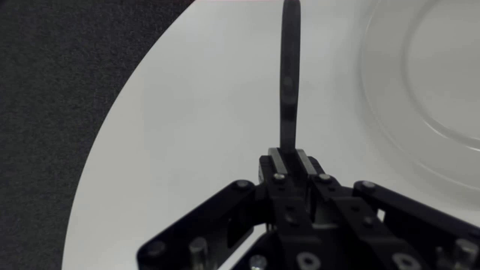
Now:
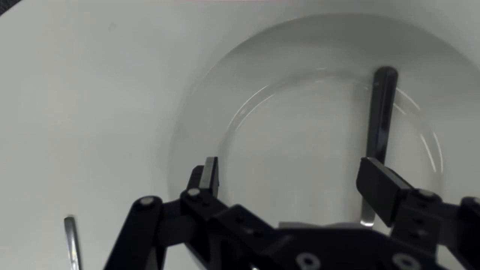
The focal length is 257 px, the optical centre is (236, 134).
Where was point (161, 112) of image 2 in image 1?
[338, 40]
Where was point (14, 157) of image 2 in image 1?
[208, 109]
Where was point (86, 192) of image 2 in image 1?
[274, 124]
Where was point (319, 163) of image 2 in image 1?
out of view
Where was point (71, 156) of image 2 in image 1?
[259, 96]
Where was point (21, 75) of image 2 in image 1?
[212, 42]
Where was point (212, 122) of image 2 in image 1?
[395, 29]
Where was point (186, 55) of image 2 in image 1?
out of view
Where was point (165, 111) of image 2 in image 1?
[341, 39]
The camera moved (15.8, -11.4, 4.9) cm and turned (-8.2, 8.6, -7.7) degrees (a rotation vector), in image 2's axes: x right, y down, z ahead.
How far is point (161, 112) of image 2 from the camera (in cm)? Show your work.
Same point in image 1: (338, 40)
Lens distortion: small
Without the rotation = (338, 40) rotated by (8.2, -8.6, 7.7) degrees = (314, 14)
Shift in x = 314 − 161 = 153 px
Pixels from centre = 314 − 236 = 78 px
Depth = (focal length × move right − pixels from centre × move ahead) / shift = (257 × 15.8 − 78 × 4.9) / 153 = (4060.6 − 382.2) / 153 = 3678.4 / 153 = 24.0 cm
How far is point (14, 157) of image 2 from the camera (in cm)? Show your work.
Same point in image 1: (208, 109)
Lens distortion: small
Without the rotation = (208, 109) rotated by (8.2, -8.6, 7.7) degrees = (173, 63)
Shift in x = 173 − 14 = 159 px
Pixels from centre = 173 − 236 = -63 px
Depth = (focal length × move right − pixels from centre × move ahead) / shift = (257 × 15.8 − (-63) × 4.9) / 159 = (4060.6 − (-308.7)) / 159 = 4369.3 / 159 = 27.5 cm
